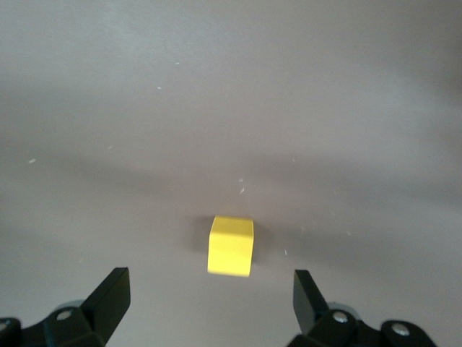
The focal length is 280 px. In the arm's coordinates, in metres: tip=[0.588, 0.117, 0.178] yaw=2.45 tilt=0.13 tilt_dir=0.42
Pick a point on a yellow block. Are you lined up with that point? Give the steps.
Yellow block: at (232, 234)
Spot straight below the gripper: (231, 187)
Gap right in the image ≈ 0.002 m
Gap up in the image ≈ -0.044 m
Image right, in the arm's axes = (cos(yaw), sin(yaw)) = (cos(2.45), sin(2.45)) = (-0.770, 0.638)
Image up, in the arm's axes = (-sin(yaw), cos(yaw)) = (-0.638, -0.770)
Move = gap right × image right + gap up × image up = 0.002 × (-0.770, 0.638) + (-0.044) × (-0.638, -0.770) = (0.027, 0.035) m
Target = tip + move = (0.588, 0.117) + (0.027, 0.035) = (0.615, 0.152) m
Distance to move = √(0.027² + 0.035²) = 0.044 m
Lined up (within 0.02 m)? 0.044 ≥ 0.02, so no
